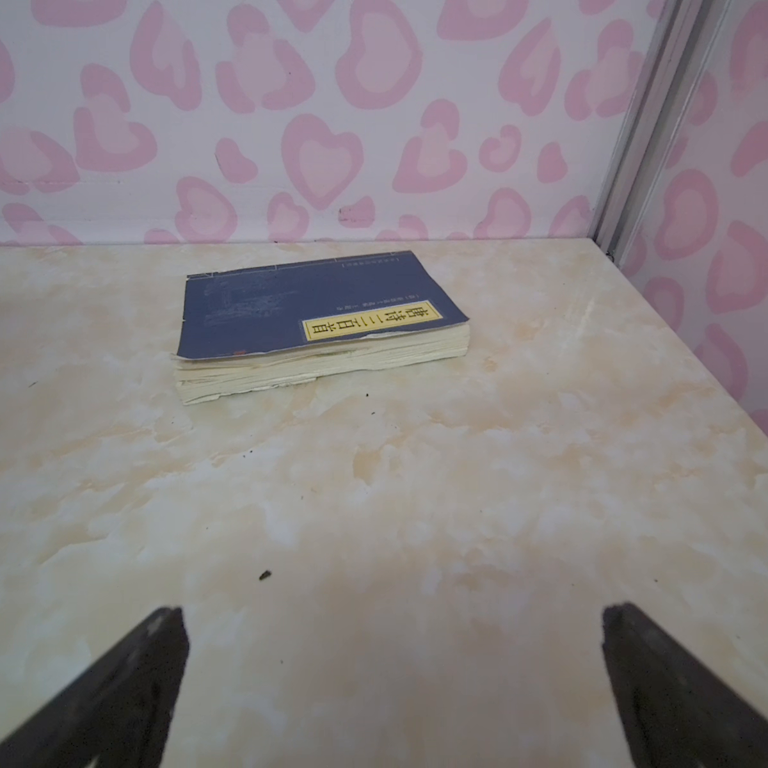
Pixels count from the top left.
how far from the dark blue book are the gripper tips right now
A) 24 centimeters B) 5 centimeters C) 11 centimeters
A
